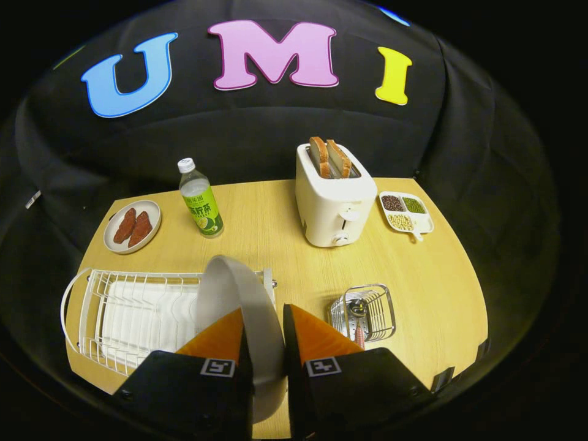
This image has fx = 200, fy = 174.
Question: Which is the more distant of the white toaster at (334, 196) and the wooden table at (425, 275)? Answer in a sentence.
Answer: Between the white toaster at (334, 196) and the wooden table at (425, 275), the one lying at greater depth is the wooden table.

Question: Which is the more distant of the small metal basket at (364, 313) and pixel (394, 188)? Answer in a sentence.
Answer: Between the small metal basket at (364, 313) and pixel (394, 188), the one lying at greater depth is pixel (394, 188).

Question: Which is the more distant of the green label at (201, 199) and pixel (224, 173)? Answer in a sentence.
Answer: Between the green label at (201, 199) and pixel (224, 173), the one lying at greater depth is pixel (224, 173).

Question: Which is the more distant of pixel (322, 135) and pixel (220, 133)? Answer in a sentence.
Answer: Between pixel (322, 135) and pixel (220, 133), the one lying at greater depth is pixel (322, 135).

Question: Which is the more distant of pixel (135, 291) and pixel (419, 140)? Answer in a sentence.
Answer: Between pixel (135, 291) and pixel (419, 140), the one lying at greater depth is pixel (419, 140).

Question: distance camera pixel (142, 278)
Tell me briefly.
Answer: Pixel (142, 278) has a depth from the camera of 31.8 centimeters.

